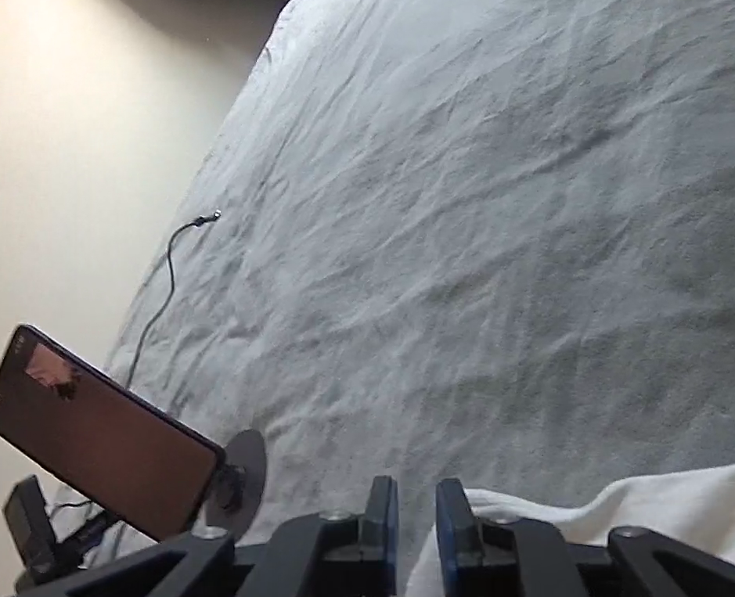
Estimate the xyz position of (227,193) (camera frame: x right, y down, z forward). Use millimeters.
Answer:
(-221, -167, 894)

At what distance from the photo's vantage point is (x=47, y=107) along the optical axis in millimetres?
1725

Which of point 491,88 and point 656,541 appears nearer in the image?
point 656,541

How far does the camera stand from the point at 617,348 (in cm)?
19.4

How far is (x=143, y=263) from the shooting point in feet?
5.947

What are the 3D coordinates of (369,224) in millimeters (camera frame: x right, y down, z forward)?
(1, -53, 413)

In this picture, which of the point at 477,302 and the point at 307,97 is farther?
the point at 307,97

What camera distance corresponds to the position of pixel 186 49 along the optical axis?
215.5 centimetres

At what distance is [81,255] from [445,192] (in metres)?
1.640

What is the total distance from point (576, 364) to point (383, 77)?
450 millimetres

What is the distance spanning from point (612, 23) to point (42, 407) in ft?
1.384

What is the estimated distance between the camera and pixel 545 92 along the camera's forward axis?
31.4 centimetres

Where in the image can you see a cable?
(171, 274)

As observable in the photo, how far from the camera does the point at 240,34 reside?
2.348 meters

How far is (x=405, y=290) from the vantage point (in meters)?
0.328

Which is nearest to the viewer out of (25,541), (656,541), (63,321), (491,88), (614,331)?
(656,541)

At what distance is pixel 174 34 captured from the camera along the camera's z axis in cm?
214.2

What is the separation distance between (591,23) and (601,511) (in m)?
0.298
